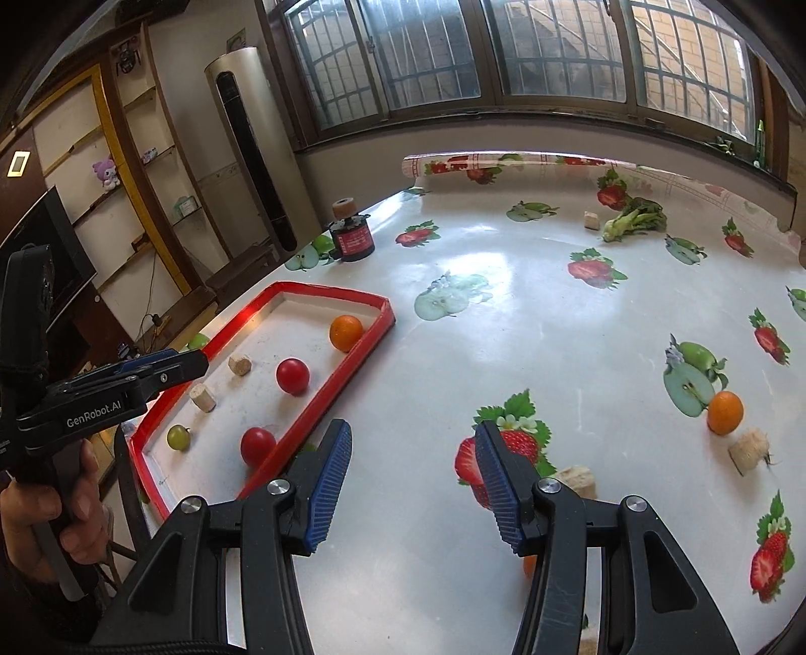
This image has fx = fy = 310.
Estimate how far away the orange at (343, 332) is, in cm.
30.1
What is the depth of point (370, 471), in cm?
21.3
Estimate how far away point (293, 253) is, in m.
1.952
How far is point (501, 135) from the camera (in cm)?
107.8
